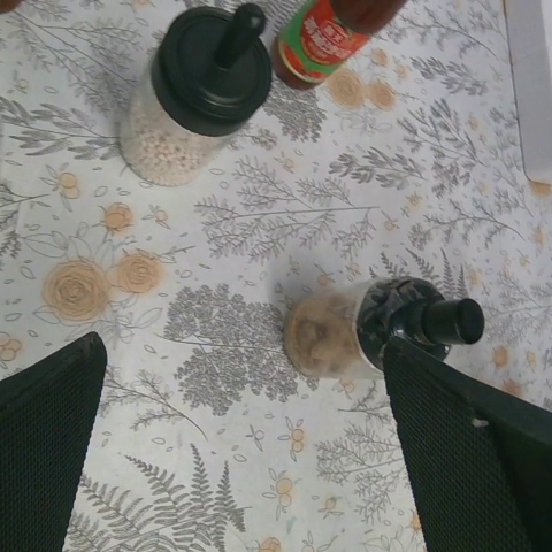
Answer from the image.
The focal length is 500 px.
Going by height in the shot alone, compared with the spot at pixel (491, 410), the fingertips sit higher.
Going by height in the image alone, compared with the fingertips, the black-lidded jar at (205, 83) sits higher.
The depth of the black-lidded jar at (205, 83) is 248 millimetres.
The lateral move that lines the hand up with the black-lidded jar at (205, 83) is 22 millimetres left.
